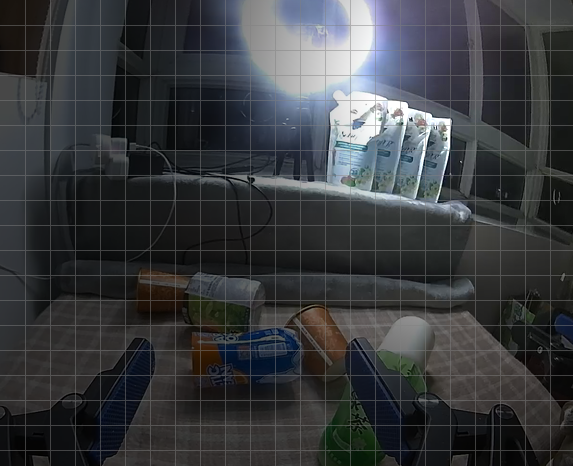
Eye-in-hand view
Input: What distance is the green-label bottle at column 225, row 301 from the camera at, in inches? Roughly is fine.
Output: 14 inches
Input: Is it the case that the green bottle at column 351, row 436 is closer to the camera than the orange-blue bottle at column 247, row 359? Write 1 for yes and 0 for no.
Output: 1
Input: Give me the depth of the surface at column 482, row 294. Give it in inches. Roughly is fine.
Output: 25 inches
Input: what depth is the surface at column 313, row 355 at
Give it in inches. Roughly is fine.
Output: 13 inches
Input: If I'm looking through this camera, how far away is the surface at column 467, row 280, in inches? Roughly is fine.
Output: 22 inches
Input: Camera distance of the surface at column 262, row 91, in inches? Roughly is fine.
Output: 45 inches
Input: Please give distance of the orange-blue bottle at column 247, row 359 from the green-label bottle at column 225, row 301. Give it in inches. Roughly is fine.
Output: 4 inches
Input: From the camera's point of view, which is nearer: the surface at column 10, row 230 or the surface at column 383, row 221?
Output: The surface at column 10, row 230
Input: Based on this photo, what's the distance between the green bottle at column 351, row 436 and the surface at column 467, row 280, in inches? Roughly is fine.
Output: 20 inches
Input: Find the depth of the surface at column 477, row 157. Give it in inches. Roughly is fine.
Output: 54 inches
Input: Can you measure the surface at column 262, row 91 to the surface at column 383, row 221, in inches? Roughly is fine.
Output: 35 inches
